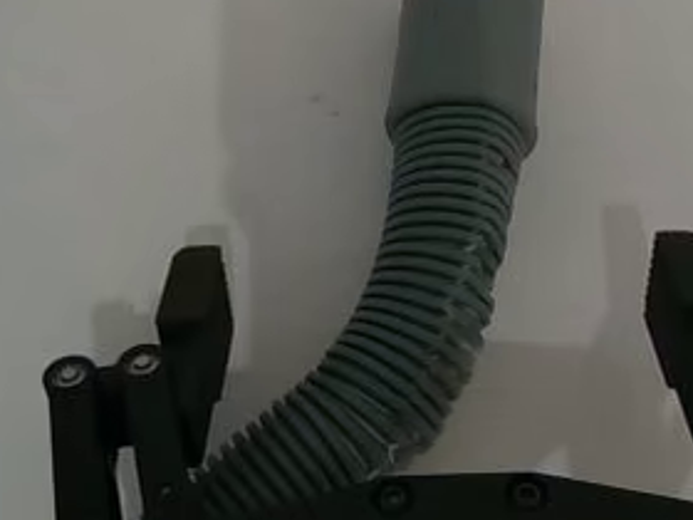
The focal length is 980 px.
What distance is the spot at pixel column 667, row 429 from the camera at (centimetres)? 19.7 centimetres
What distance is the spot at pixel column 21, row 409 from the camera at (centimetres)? 19.0 centimetres
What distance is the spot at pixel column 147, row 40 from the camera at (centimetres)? 23.2 centimetres
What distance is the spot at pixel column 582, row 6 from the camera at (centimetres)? 24.1 centimetres
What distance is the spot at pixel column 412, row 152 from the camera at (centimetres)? 18.4 centimetres
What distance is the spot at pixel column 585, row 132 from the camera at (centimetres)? 22.4 centimetres
